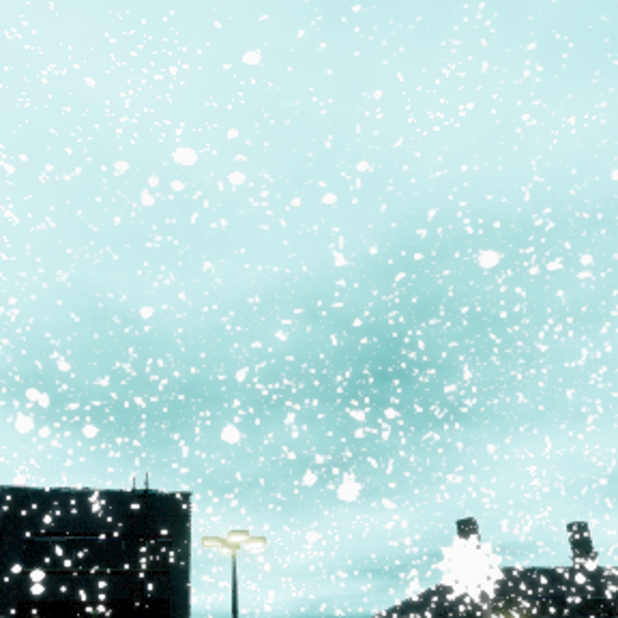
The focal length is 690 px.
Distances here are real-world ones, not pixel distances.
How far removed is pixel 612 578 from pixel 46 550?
48047mm

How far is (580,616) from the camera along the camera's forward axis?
53713 millimetres

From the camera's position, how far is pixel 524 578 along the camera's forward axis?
54401mm

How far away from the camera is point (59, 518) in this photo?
32.5 m

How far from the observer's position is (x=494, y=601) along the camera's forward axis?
52.7m

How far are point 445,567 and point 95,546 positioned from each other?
34.2 m

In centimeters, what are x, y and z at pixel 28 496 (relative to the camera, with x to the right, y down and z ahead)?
(-1393, 975, 3270)

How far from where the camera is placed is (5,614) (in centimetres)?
2914

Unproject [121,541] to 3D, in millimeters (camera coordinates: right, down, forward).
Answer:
(-9443, 12085, 32701)

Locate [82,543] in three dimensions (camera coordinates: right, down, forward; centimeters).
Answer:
(-1121, 1200, 3215)

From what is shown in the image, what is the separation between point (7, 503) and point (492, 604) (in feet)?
128

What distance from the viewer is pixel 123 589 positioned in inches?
1231

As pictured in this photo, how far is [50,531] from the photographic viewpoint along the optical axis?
105ft

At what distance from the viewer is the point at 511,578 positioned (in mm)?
54121

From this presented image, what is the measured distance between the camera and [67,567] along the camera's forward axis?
103 ft
